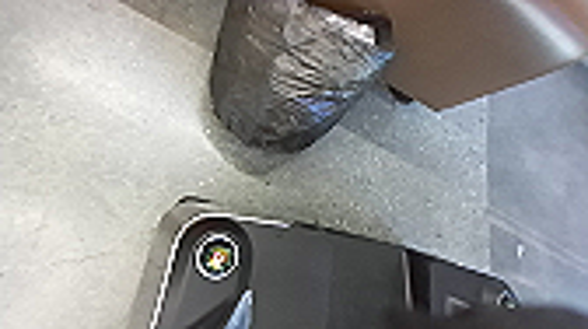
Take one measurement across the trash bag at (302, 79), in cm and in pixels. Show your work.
Real span ≈ 27.5 cm
Edges: (214, 57), (360, 94)
Apparent span = √((360 − 214)² + (94 − 57)²) = 151 px
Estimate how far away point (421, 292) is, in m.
0.549
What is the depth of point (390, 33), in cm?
56.8
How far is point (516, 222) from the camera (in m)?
1.114
